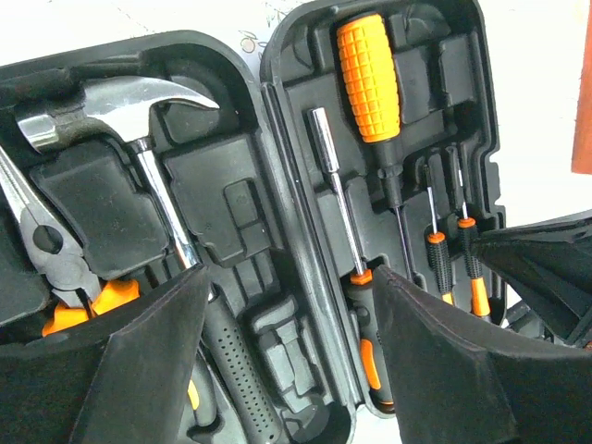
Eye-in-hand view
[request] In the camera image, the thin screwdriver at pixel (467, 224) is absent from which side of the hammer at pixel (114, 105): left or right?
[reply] left
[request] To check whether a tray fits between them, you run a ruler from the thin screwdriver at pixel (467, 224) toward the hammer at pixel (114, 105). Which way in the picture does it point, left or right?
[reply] left
